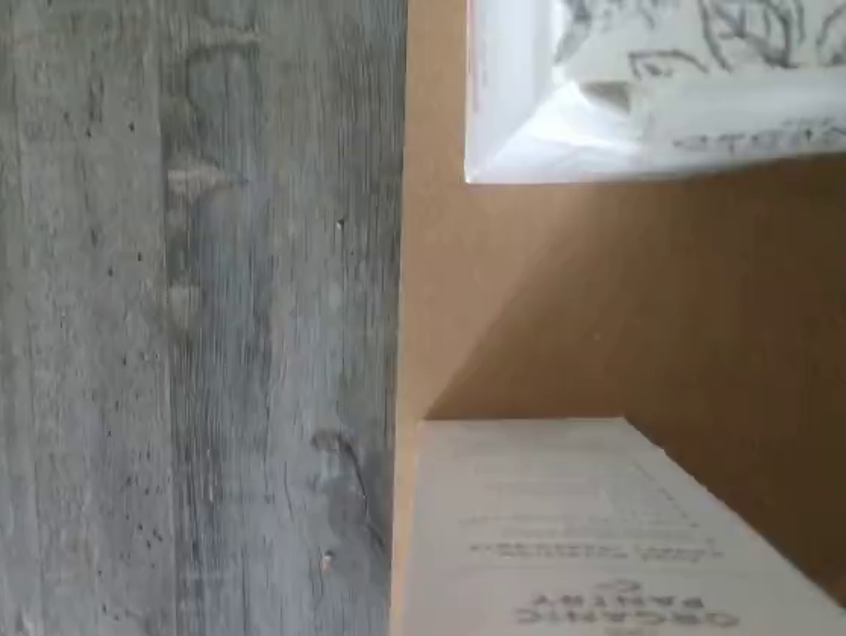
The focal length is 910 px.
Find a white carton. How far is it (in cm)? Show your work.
Position in the image: (604, 562)
Opposite edges: (410, 545), (804, 574)
Size in pixels = sqrt((804 - 410)^2 + (574 - 545)^2) = 395 px
Actual size: about 6.4 cm
Depth = focal length * actual size / size in pixels = 910 * 6.4 / 395 = 14.7 cm
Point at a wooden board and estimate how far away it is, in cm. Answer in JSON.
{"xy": [558, 304], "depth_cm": 28.9}
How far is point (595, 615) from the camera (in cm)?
13.0
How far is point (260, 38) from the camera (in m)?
0.345
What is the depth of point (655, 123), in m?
0.110
